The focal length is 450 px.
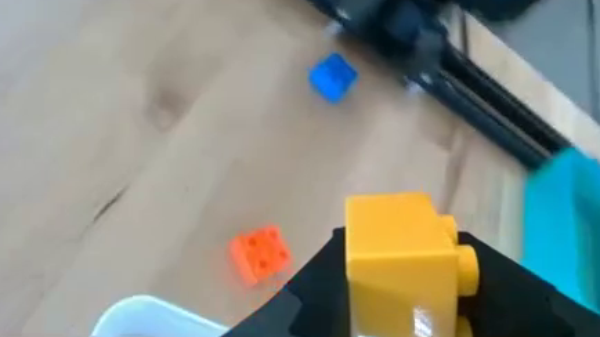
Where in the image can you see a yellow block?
[396, 299]

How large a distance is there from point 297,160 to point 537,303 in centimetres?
31.8

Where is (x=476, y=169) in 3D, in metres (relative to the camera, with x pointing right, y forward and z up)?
(0.194, 0.478, -0.001)

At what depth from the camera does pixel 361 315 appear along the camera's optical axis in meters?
0.082

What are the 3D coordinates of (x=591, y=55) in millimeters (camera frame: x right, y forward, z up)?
(1853, 2691, 723)

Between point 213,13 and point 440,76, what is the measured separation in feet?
0.814

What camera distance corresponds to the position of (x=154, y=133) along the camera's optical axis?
33.7 centimetres

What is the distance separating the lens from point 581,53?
2646mm

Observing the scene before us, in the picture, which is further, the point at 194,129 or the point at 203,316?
the point at 194,129

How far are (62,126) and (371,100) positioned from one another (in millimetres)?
267

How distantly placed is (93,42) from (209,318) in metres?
0.215

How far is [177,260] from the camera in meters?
0.305

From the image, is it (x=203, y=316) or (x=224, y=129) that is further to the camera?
(x=224, y=129)

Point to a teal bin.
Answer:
[586, 249]

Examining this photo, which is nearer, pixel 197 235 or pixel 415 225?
pixel 415 225

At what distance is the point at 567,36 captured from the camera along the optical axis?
2659 millimetres

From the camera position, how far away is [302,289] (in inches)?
3.04

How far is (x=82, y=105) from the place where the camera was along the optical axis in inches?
12.75

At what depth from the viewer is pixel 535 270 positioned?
423 mm
